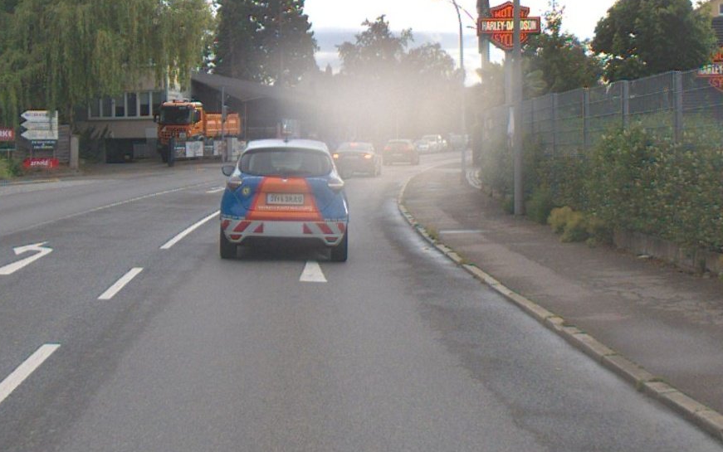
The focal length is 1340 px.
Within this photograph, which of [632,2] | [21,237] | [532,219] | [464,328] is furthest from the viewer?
[632,2]

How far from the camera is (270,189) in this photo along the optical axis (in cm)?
1686

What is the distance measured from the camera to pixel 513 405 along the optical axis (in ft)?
26.5

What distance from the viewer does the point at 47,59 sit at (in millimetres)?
66981

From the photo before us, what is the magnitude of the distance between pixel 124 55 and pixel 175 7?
3.64 meters

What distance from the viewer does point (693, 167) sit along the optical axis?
1525 cm

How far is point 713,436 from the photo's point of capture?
735 centimetres

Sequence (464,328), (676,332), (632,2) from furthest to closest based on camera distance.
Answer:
(632,2) → (464,328) → (676,332)

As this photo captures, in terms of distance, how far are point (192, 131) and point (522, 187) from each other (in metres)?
53.8

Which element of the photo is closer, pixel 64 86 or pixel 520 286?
pixel 520 286

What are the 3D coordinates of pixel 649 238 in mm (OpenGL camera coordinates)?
(3578, -133, -17045)

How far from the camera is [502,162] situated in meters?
30.4

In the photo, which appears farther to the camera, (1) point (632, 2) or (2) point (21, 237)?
(1) point (632, 2)

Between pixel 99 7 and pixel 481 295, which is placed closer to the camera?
pixel 481 295

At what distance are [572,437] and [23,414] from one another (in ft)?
9.77

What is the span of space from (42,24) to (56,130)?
17.4 ft

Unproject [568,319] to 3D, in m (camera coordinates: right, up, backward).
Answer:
(1.73, -0.74, -11.49)

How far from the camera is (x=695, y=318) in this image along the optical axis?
11.4 metres

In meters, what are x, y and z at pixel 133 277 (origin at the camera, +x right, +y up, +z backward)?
(-2.51, -0.54, -14.64)

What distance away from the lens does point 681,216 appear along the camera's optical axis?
15.8m

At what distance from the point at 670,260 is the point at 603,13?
1323 centimetres

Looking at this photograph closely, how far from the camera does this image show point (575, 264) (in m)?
16.0

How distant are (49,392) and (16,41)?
62.4 meters
